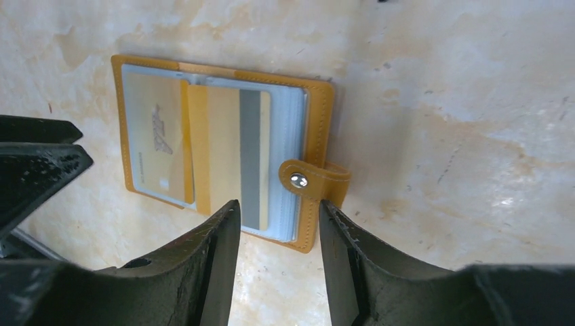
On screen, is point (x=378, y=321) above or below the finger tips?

Below

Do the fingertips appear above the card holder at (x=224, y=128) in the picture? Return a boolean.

False

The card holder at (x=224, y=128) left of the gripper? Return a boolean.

True

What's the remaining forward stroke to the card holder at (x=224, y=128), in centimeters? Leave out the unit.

4.8

